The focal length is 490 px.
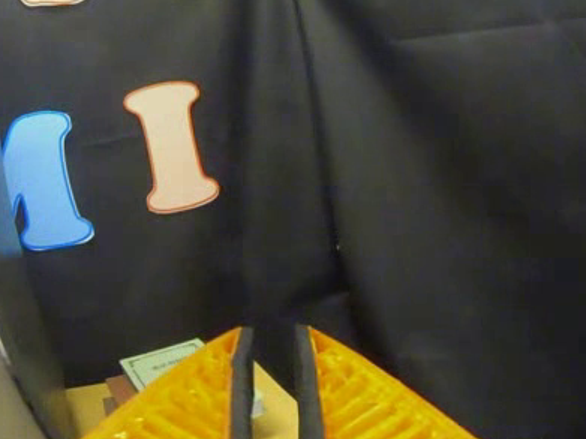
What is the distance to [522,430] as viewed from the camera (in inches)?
32.78

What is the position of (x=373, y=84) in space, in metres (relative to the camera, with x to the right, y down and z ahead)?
(0.164, -0.298, 0.902)

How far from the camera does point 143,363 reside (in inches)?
32.24

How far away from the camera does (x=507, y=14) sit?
2.267 ft

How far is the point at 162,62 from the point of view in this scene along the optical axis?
94.2cm

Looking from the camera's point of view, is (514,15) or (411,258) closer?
(514,15)

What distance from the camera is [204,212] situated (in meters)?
1.04

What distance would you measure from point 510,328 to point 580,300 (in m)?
0.15

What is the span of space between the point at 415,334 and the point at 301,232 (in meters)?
0.36

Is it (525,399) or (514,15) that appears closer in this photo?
(514,15)

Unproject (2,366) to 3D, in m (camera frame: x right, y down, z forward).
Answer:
(-0.302, 0.195, 0.423)

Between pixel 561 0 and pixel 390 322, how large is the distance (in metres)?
0.78

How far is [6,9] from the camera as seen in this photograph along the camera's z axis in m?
0.74

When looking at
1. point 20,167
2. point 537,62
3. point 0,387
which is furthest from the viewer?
point 20,167

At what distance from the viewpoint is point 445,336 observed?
911 millimetres

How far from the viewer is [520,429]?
0.83 m

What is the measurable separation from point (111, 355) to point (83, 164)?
1.587ft
